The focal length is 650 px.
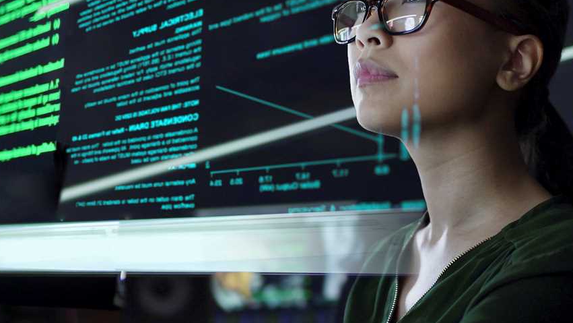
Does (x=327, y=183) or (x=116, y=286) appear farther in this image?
(x=116, y=286)

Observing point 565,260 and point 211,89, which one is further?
point 211,89

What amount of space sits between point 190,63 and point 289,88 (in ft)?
0.53

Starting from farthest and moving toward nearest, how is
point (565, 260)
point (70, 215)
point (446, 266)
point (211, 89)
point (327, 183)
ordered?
point (70, 215) > point (211, 89) > point (327, 183) > point (446, 266) > point (565, 260)

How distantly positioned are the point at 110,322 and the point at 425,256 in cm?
45

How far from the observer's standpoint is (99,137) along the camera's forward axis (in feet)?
2.90

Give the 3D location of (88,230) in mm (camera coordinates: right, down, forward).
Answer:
(-261, 92, 860)

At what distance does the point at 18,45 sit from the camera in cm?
104

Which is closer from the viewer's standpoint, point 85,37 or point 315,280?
point 315,280

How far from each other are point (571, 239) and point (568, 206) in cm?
8

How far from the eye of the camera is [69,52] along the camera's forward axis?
0.94m

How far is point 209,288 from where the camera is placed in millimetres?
739

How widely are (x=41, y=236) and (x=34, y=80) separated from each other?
0.79ft

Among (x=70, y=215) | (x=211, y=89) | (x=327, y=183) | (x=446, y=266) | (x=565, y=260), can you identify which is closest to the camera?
(x=565, y=260)

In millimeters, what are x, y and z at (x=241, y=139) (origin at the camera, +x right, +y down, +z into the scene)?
(-49, -23, 709)

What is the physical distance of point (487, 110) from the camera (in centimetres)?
53

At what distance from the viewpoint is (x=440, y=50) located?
51cm

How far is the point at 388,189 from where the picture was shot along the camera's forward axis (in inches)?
23.0

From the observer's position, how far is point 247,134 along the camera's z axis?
704 mm

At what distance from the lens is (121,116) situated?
2.83ft

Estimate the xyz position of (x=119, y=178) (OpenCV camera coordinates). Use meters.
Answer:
(-0.22, 0.02, 0.84)

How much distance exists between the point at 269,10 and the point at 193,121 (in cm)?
16

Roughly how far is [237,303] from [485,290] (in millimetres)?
376
